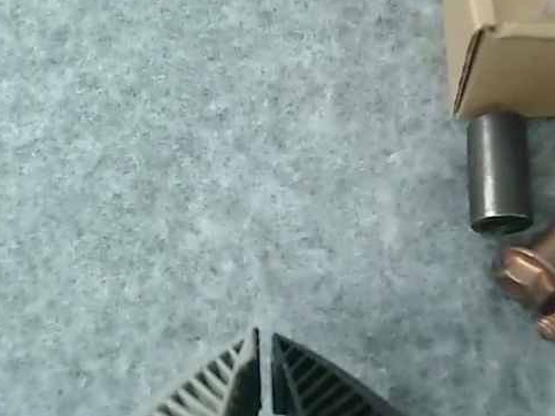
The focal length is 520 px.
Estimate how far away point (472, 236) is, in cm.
16.0
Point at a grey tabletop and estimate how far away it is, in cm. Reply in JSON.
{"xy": [123, 166], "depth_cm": 18.0}
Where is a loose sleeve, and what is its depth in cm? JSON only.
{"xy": [499, 170], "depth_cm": 15.2}
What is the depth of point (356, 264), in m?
0.16
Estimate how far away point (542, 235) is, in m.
0.15
